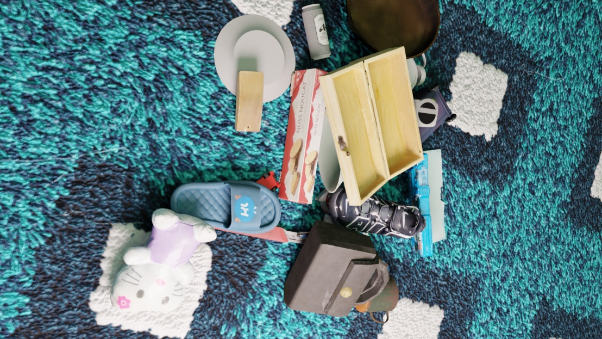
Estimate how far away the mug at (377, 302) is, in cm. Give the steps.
Edges: (357, 311), (394, 279)
Physical span parallel to the image plane ≈ 11.2 cm
Apparent span = √((394 − 357)² + (311 − 279)²) = 49 px
Focal length ≈ 500 px
Distance = focal length × physical span ÷ apparent span = 500 × 11.2 ÷ 49 = 114.3 cm
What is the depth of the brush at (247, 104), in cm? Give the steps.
Edges: (250, 71), (248, 131)
Physical span parallel to the image plane ≈ 11.9 cm
Apparent span = √((250 − 248)² + (131 − 71)²) = 60 px
Distance = focal length × physical span ÷ apparent span = 500 × 11.9 ÷ 60 = 99.2 cm
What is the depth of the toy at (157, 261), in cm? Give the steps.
Edges: (185, 214), (133, 311)
Physical span parallel to the image plane ≈ 19.9 cm
Apparent span = √((185 − 133)² + (311 − 214)²) = 110 px
Distance = focal length × physical span ÷ apparent span = 500 × 19.9 ÷ 110 = 90.5 cm
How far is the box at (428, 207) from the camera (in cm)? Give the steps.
Edges: (425, 151), (430, 256)
Physical span parallel to the image plane ≈ 25.9 cm
Apparent span = √((430 − 425)² + (256 − 151)²) = 105 px
Distance = focal length × physical span ÷ apparent span = 500 × 25.9 ÷ 105 = 123.3 cm
